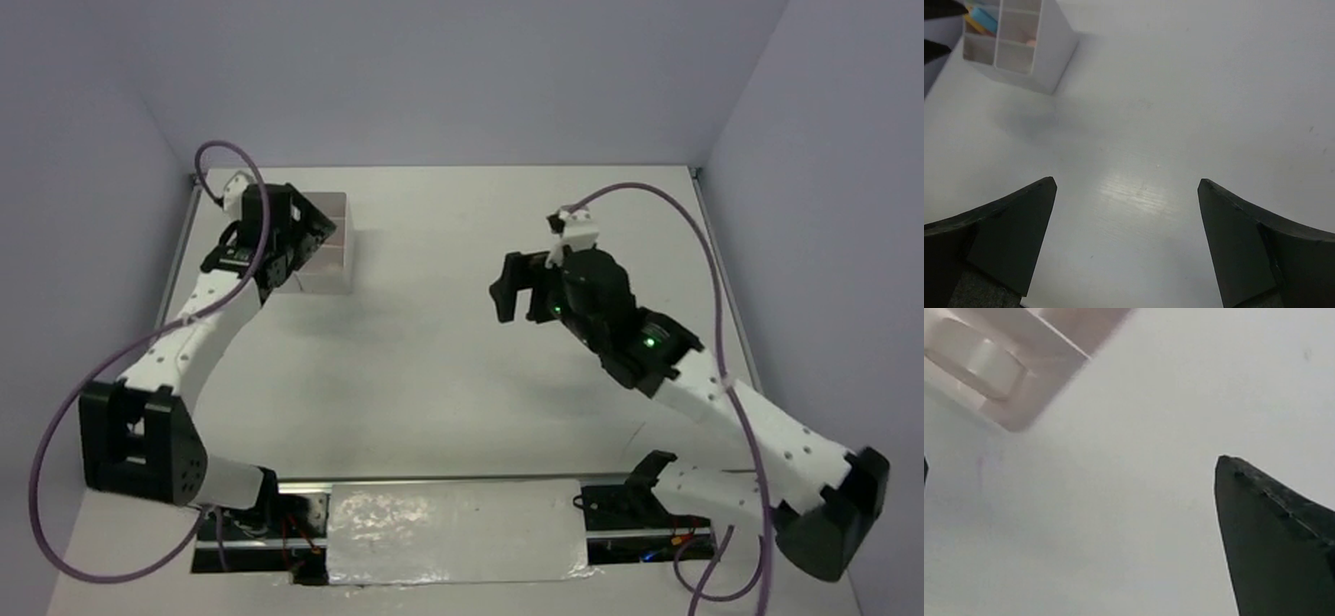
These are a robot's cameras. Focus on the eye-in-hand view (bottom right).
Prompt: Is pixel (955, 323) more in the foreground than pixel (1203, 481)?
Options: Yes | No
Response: Yes

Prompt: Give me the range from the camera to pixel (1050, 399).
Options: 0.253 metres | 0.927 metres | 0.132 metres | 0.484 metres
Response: 0.253 metres

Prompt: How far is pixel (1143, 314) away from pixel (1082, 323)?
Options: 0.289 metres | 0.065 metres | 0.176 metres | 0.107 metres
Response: 0.107 metres

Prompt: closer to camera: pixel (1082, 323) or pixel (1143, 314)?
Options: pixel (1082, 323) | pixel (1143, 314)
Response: pixel (1082, 323)

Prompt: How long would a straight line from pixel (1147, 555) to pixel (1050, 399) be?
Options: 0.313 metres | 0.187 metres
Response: 0.187 metres

